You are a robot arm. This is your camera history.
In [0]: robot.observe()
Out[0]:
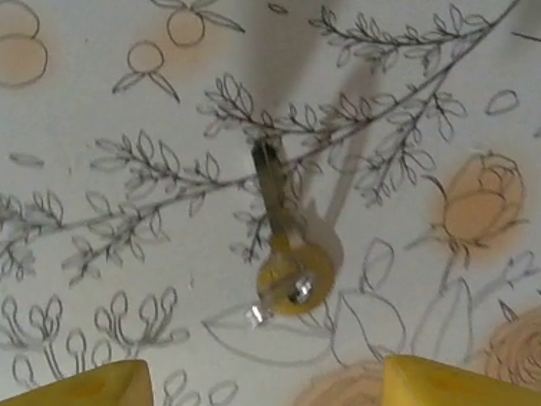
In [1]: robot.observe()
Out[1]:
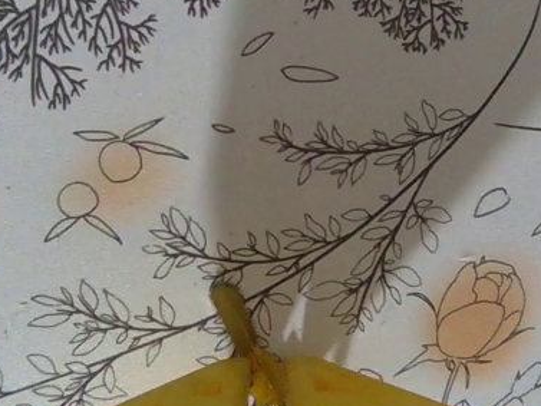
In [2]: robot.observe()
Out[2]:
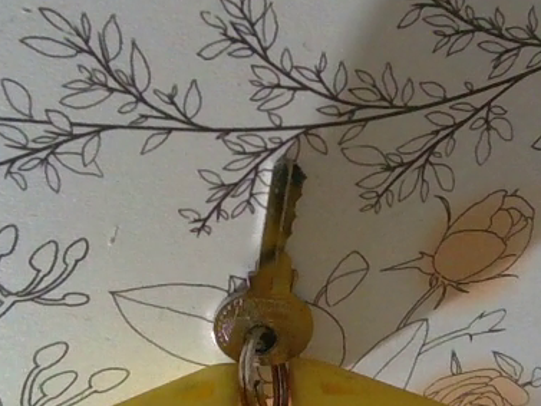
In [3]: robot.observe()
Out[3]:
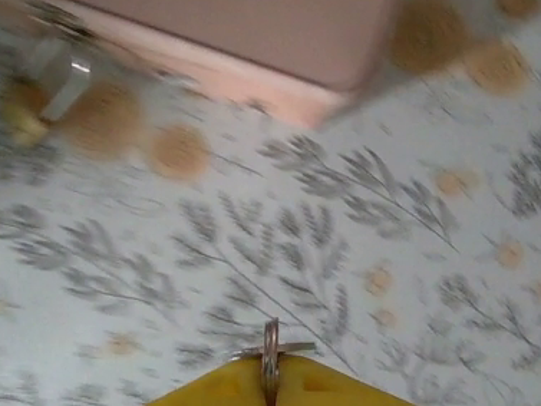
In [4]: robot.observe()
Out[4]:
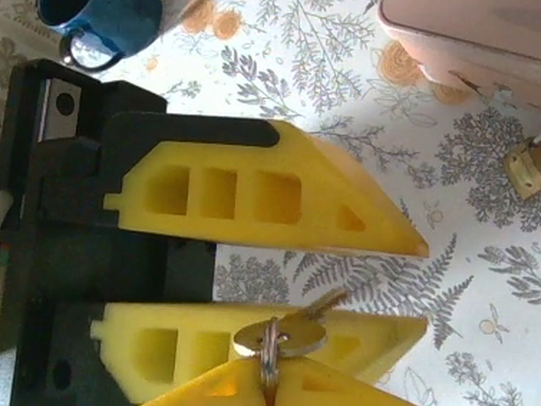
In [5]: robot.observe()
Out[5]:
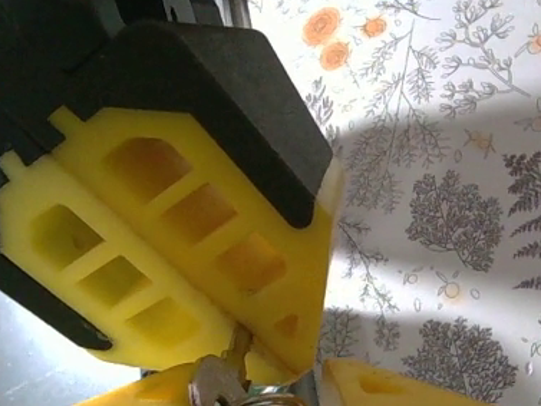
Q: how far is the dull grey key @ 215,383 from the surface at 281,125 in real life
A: approx 4.2 cm
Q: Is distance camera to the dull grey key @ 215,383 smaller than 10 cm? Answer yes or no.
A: Yes
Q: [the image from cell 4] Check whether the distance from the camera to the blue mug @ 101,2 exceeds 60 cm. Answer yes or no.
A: No
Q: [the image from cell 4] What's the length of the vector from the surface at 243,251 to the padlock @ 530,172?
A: It's about 21.3 cm.
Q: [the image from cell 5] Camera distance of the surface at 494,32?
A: That's 38.3 cm.
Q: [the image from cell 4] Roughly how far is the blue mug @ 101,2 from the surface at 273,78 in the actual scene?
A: It comes to 16.7 cm.
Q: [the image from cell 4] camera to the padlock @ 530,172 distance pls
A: Roughly 32.2 cm.
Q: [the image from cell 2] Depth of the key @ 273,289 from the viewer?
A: Its depth is about 8.8 cm.
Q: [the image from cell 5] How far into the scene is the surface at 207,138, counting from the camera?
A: It's about 7.9 cm away.
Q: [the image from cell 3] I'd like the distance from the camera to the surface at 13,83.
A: Roughly 25.3 cm from the viewpoint.
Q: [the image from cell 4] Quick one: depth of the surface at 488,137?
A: About 35.9 cm from the camera.
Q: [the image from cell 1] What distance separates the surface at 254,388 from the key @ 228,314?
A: Somewhere around 1.4 cm.
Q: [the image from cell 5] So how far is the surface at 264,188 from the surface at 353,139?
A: Around 34.4 cm, point to point.
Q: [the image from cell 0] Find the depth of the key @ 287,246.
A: I'd say 11.0 cm.
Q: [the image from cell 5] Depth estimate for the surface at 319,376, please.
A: 36.5 cm or so.
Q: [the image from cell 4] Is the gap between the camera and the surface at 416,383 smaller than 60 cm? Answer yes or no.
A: Yes
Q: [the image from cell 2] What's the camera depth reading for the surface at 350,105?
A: I'd estimate 8.0 cm.
